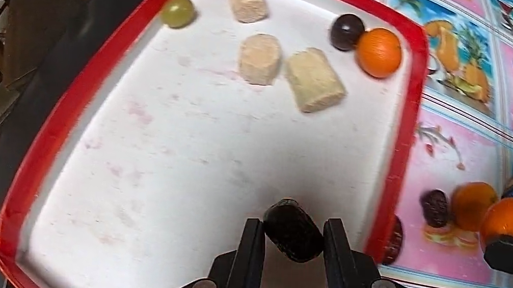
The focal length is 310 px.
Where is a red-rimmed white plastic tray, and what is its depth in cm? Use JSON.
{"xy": [404, 139], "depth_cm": 19.7}
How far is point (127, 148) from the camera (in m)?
0.180
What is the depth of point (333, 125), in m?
0.212
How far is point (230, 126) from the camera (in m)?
0.198
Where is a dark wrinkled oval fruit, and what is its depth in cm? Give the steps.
Location: (294, 231)
Edges: (276, 247), (310, 217)
Size in pixels = √((310 − 276)² + (247 − 217)²) = 45 px
Actual size ≈ 1.8 cm
Distance from the camera = focal length × actual size / size in pixels = 310 × 1.8 / 45 = 12.4 cm
